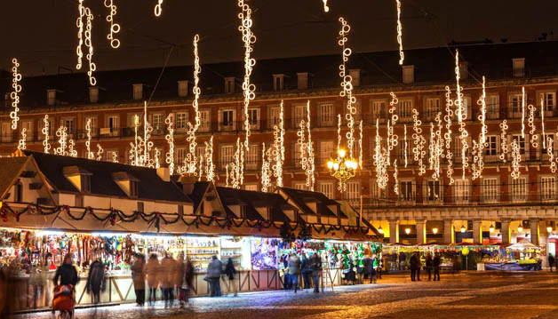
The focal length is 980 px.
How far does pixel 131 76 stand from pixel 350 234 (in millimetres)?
39872

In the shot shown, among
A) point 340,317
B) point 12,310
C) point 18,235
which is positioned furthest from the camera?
point 18,235

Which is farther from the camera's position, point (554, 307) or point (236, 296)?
point (236, 296)

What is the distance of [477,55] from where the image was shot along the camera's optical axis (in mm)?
69566

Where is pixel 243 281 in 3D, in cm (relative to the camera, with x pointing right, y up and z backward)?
(-119, -404, -3240)

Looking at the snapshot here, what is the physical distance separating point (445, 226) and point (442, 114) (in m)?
8.00

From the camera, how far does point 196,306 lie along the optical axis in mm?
25576

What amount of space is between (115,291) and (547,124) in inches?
1759

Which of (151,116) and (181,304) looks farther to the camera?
(151,116)

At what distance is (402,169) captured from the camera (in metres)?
68.6

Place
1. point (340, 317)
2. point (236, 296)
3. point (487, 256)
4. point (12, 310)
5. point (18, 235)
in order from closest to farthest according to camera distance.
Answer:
point (12, 310) → point (340, 317) → point (18, 235) → point (236, 296) → point (487, 256)

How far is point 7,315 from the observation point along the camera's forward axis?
9.42m

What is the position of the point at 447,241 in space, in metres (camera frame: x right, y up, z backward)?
(11.91, -5.78, -69.12)

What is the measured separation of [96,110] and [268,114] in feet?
44.5

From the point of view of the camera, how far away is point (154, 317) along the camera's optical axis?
70.2 feet

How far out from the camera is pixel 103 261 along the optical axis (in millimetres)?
27483

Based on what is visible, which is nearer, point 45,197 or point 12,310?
point 12,310

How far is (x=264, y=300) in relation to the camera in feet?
89.9

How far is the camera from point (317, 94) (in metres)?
69.4

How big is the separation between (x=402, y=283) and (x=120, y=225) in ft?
49.6

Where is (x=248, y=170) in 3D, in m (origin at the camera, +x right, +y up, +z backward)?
(-2.23, -0.78, -71.12)

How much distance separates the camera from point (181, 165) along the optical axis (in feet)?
236

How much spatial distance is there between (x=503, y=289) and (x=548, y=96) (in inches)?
1427
